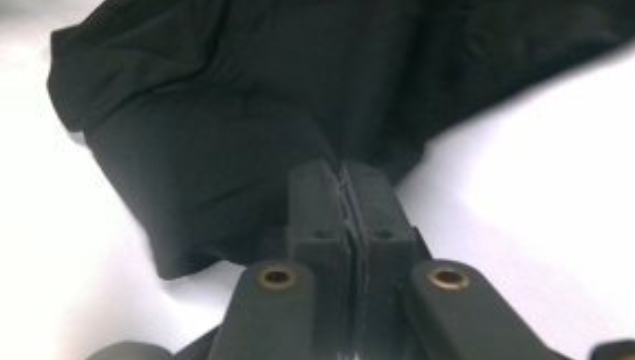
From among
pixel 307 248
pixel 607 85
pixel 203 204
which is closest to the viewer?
pixel 307 248

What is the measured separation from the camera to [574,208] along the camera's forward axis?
0.144 metres

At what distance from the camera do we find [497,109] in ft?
0.530

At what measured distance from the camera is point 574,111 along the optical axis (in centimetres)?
15.8

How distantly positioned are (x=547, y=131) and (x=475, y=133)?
0.023 metres

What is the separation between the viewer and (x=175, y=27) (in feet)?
0.578

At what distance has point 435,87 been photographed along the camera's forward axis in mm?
164

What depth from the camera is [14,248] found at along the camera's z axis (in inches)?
6.17

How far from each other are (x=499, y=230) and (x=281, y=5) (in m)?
0.105

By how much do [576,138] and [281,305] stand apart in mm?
127

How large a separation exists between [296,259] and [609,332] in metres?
0.095

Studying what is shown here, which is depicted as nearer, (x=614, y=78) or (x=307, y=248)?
(x=307, y=248)

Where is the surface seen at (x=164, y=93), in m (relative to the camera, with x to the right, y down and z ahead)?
(-0.055, -0.031, 0.168)

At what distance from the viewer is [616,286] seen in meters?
0.132

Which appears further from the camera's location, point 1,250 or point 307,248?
point 1,250

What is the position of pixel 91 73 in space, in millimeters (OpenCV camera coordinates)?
(-86, -40, 176)

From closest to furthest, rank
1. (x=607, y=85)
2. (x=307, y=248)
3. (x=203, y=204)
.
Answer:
1. (x=307, y=248)
2. (x=203, y=204)
3. (x=607, y=85)

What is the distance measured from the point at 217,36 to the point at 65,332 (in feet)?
0.366

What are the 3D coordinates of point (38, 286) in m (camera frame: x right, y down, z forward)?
(-0.090, 0.034, 0.149)

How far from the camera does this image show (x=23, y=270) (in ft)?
0.500

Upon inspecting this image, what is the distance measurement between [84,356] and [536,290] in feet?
0.423

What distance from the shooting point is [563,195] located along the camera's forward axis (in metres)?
0.146

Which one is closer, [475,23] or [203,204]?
[203,204]
